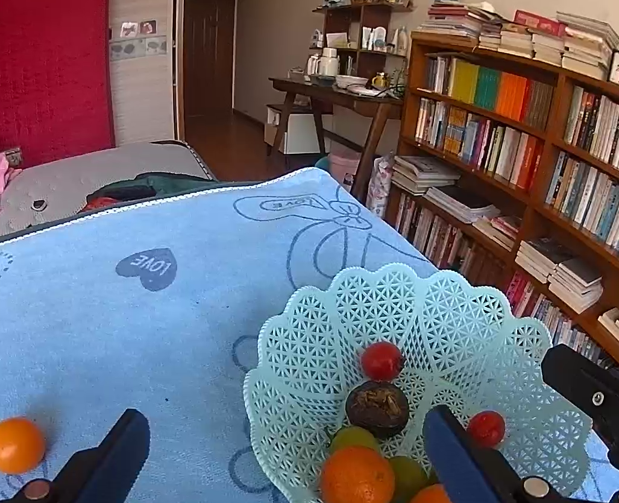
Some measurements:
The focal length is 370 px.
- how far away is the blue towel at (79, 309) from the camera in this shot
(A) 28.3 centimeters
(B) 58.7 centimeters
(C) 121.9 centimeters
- A
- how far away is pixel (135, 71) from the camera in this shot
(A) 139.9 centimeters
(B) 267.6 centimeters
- B
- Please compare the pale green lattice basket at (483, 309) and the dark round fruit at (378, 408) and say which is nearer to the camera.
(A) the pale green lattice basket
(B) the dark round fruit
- B
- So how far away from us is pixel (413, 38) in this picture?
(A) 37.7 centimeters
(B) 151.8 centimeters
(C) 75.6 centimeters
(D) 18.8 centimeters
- B
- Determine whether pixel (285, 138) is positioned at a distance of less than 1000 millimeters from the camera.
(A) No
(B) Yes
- A
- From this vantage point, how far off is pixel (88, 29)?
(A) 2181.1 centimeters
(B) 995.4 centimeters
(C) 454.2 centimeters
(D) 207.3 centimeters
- D
